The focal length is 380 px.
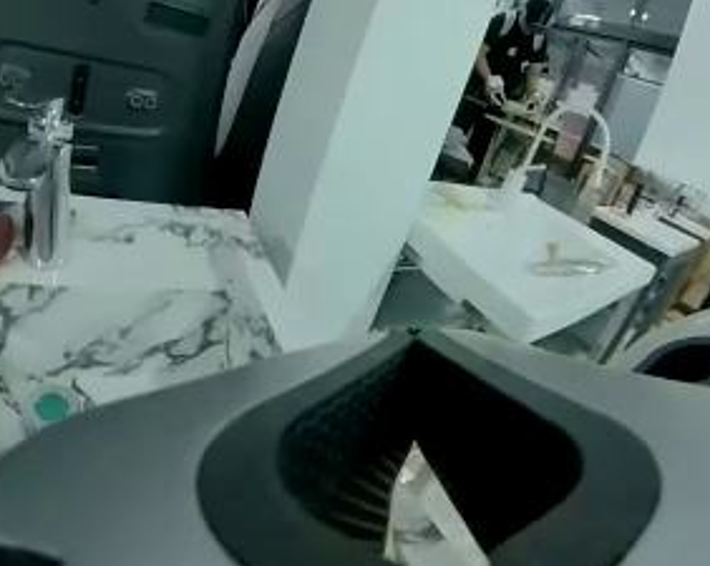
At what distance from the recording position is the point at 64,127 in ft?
0.94

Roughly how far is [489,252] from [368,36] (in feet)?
1.75

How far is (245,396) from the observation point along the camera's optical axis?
0.08 metres

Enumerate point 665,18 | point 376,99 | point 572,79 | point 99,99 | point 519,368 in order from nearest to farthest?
1. point 519,368
2. point 376,99
3. point 99,99
4. point 665,18
5. point 572,79

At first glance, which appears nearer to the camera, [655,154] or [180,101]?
[180,101]

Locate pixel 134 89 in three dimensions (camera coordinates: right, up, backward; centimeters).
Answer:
(-41.5, 32.0, -58.9)

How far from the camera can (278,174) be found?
643 mm

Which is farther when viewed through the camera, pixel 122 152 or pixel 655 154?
pixel 655 154

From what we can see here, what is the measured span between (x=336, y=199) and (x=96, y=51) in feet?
1.62

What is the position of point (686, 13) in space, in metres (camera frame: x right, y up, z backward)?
(4.285, 3.119, -2.911)

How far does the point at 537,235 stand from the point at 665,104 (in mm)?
4825

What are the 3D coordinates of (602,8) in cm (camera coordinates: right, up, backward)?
(362.2, 375.1, -377.4)

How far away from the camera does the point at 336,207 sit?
571 mm

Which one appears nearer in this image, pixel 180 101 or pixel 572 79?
pixel 180 101

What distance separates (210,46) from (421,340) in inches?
29.61

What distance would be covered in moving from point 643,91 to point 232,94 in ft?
17.98

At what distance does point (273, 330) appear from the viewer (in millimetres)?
351

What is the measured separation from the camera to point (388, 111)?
507mm

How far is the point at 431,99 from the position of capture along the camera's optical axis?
1.725ft

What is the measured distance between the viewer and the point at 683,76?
3263 mm

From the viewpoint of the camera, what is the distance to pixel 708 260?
7.327 feet

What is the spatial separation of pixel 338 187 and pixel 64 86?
516 mm

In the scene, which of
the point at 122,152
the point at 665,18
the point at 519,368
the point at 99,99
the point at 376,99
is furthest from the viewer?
the point at 665,18
